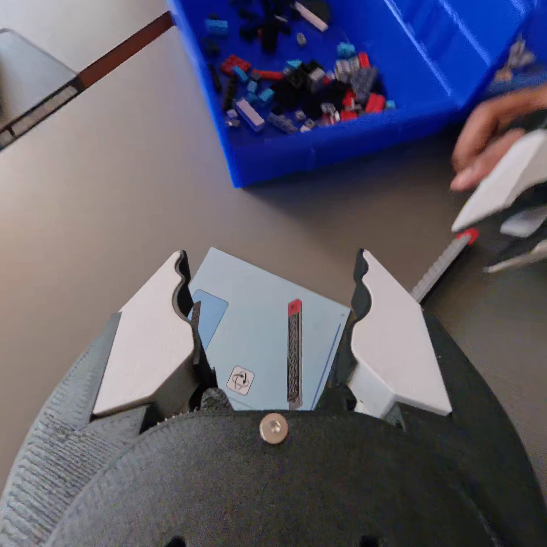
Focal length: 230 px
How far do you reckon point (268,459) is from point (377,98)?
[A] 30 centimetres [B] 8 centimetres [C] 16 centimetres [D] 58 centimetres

A

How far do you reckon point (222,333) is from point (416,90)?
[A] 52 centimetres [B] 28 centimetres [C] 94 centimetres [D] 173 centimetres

B

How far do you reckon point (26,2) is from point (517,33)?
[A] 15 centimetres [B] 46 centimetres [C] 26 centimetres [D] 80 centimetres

B

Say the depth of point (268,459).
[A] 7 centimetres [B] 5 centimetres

B

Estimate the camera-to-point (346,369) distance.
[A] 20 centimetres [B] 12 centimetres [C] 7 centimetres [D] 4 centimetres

C

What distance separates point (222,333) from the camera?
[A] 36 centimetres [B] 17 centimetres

B

